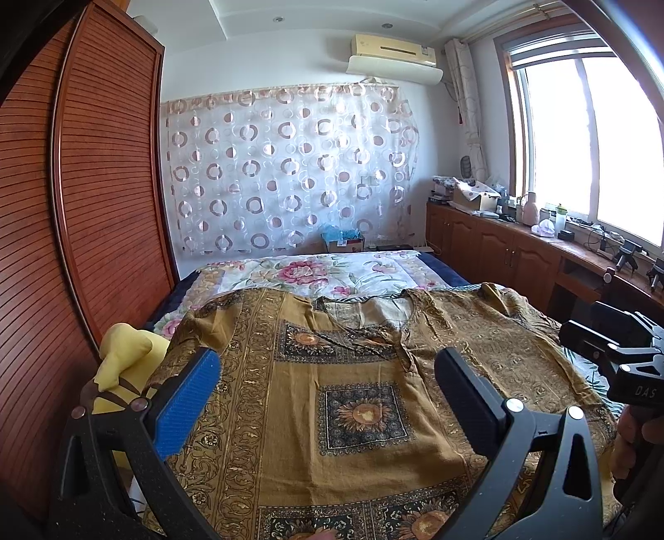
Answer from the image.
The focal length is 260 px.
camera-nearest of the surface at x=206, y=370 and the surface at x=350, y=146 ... The surface at x=206, y=370
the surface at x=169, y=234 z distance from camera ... 117.3 centimeters
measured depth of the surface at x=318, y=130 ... 183.3 centimeters
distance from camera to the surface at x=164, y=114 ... 154.1 centimeters
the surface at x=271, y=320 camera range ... 38.5 centimeters
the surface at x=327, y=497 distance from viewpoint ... 16.2 centimeters
